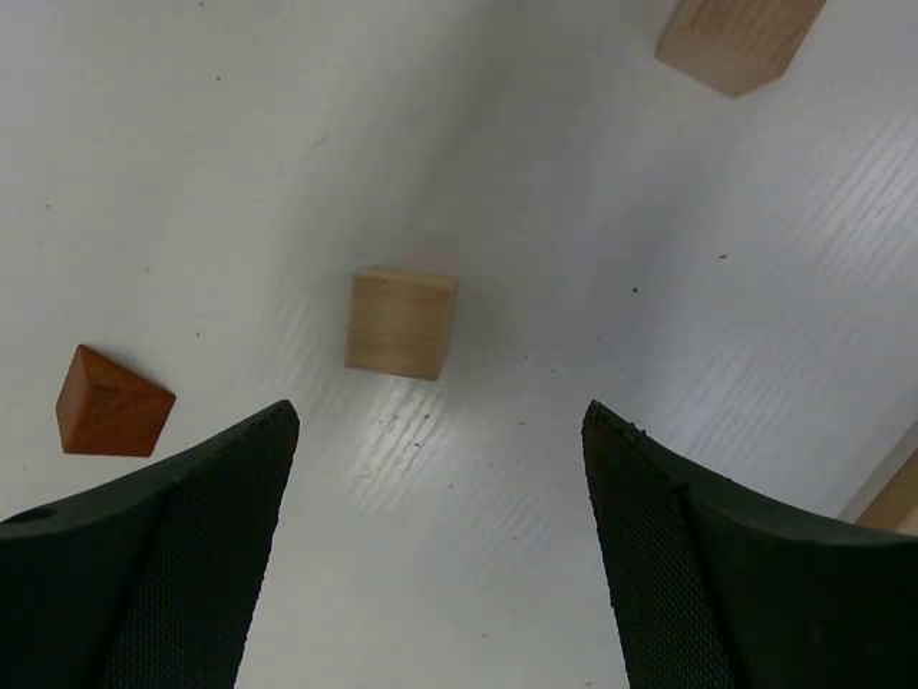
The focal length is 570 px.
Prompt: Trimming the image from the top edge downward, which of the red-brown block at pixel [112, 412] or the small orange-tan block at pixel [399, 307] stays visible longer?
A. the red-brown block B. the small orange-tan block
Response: A

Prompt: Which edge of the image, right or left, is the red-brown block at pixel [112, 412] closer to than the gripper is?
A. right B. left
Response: B

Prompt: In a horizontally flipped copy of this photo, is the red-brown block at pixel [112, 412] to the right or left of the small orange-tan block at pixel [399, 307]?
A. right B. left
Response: A

